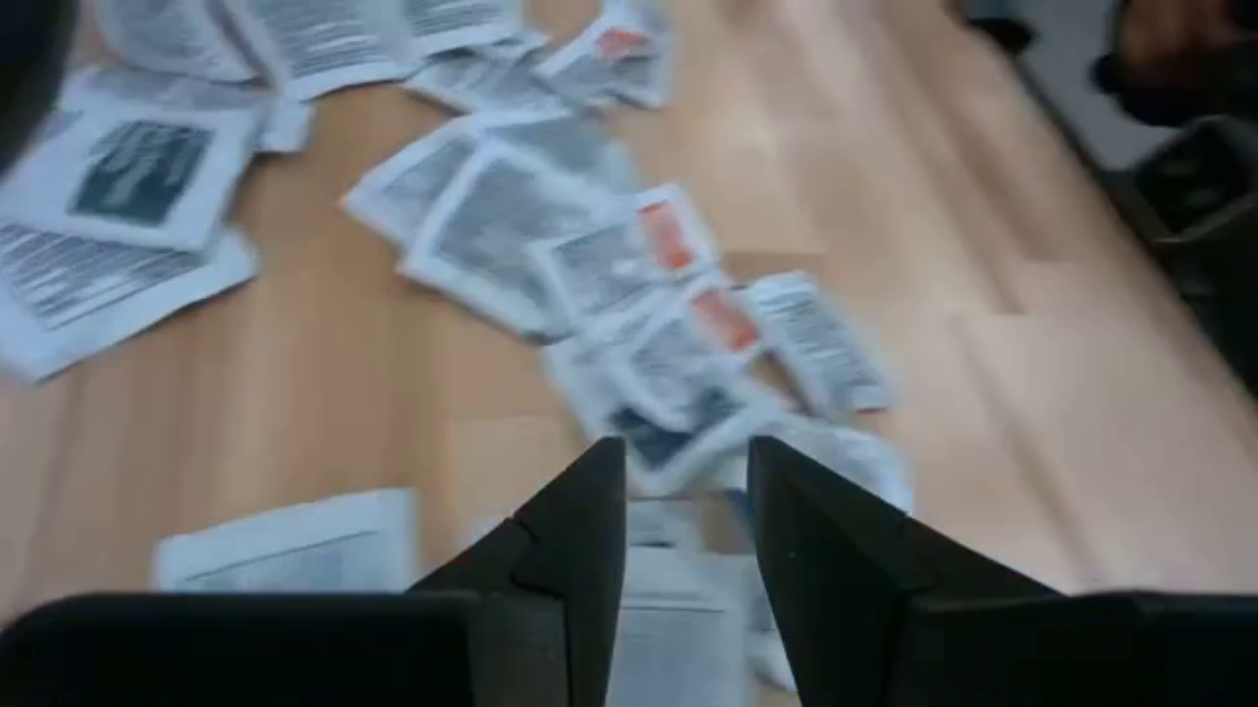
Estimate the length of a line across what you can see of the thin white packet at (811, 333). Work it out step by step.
True size ~ 5.2 cm
Opposite edges: (774, 275), (859, 409)
Apparent size = sqrt((859 - 774)**2 + (409 - 275)**2) = 159 px
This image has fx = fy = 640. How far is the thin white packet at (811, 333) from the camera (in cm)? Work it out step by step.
Depth = focal length * true size / apparent size = 640 * 5.2 / 159 = 20.9 cm
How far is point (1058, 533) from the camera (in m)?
0.19
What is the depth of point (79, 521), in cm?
12.3
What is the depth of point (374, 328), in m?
0.16
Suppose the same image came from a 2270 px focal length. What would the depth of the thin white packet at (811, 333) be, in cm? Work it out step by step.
Depth = focal length * true size / apparent size = 2270 * 5.2 / 159 = 74.2 cm
